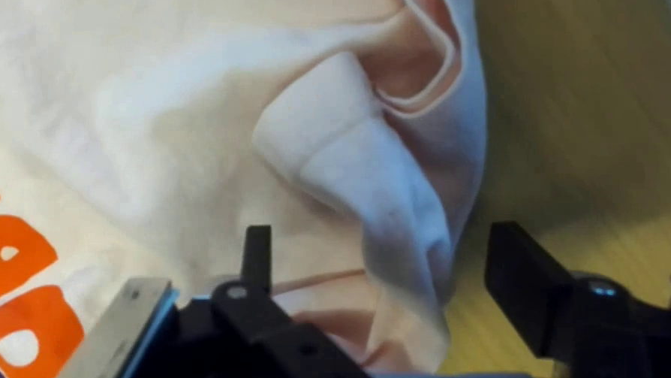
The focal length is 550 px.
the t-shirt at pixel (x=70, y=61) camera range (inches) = 7.0
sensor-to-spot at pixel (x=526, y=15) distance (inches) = 6.7
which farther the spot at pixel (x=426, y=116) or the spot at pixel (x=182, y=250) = spot at pixel (x=182, y=250)
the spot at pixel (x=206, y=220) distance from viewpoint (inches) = 7.5
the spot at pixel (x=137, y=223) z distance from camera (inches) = 7.4
